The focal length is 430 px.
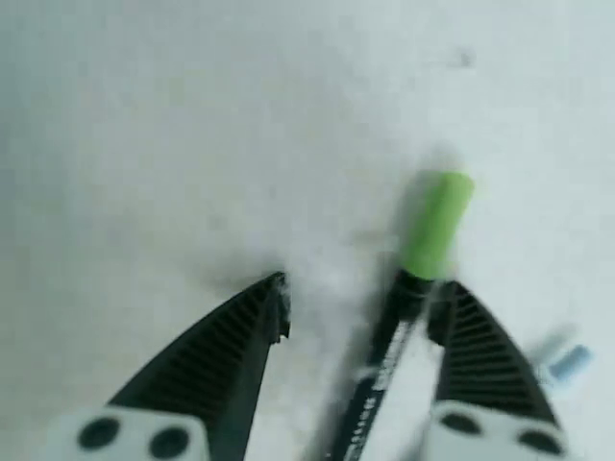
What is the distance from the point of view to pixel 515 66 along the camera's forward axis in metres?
0.11

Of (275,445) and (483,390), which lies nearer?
(483,390)

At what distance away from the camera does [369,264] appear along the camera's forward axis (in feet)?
0.42

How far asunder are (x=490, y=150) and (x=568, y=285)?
49mm

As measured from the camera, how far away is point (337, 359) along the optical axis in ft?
0.46

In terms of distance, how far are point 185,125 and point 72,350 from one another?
8.2 centimetres

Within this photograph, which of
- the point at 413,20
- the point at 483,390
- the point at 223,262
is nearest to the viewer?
the point at 483,390

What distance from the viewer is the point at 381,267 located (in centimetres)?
12.9

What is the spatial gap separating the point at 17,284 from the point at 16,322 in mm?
13

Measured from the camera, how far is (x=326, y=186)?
121 mm

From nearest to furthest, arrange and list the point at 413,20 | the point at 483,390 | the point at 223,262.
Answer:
the point at 483,390 < the point at 413,20 < the point at 223,262

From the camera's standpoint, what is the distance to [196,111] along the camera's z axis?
115 millimetres

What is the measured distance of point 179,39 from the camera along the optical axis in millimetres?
110

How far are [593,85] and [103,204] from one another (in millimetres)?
136

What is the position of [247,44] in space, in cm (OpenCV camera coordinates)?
(-1.7, -4.7, 11.0)

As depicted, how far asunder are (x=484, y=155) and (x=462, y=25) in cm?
3.3

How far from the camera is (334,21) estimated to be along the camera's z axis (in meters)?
0.11

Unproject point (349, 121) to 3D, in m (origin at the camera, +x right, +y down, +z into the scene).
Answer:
(0.009, -0.029, 0.115)

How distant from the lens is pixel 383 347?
0.435 feet

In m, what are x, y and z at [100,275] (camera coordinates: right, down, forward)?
(-0.065, 0.013, 0.131)

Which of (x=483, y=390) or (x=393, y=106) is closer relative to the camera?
(x=483, y=390)
